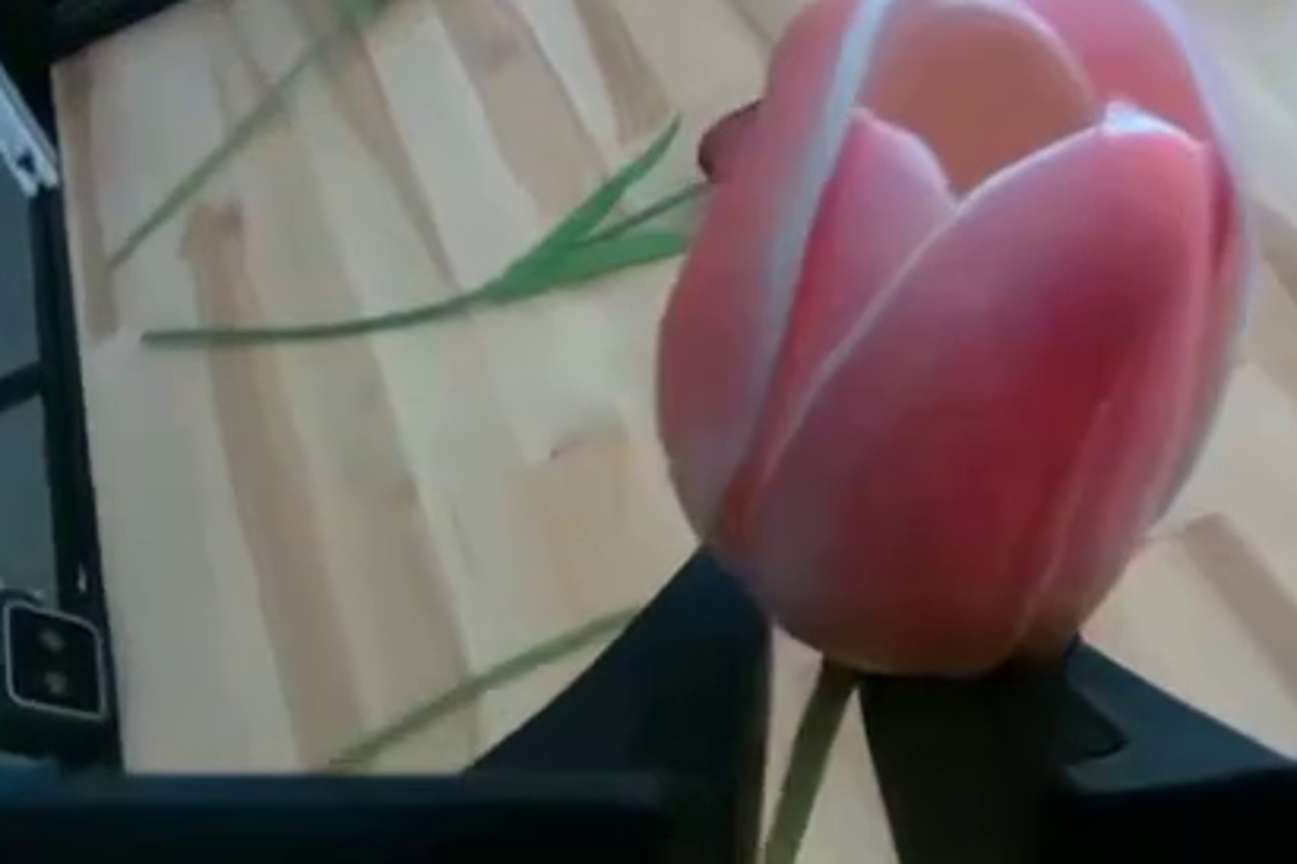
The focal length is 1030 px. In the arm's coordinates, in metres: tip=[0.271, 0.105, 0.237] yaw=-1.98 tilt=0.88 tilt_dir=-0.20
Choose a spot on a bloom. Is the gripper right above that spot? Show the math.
Bloom: at (947, 318)
Spot straight below the gripper: (832, 568)
Error right in the picture ≈ 0.014 m
Error up in the picture ≈ 0.002 m
Picture right, in the arm's axes = (cos(yaw), sin(yaw)) = (cos(-1.98), sin(-1.98)) = (-0.398, -0.917)
Picture up, in the arm's axes = (-sin(yaw), cos(yaw)) = (0.917, -0.398)
Move = error right * picture right + error up * picture up = 0.014 * (-0.398, -0.917) + 0.002 * (0.917, -0.398) = (-0.004, -0.014) m
Goal = tip + move = (0.271, 0.105) + (-0.004, -0.014) = (0.267, 0.091) m
Distance to move = sqrt((-0.004)^2 + (-0.014)^2) = 0.015 m
Lined up (within 0.02 m)? 0.015 < 0.02, so yes
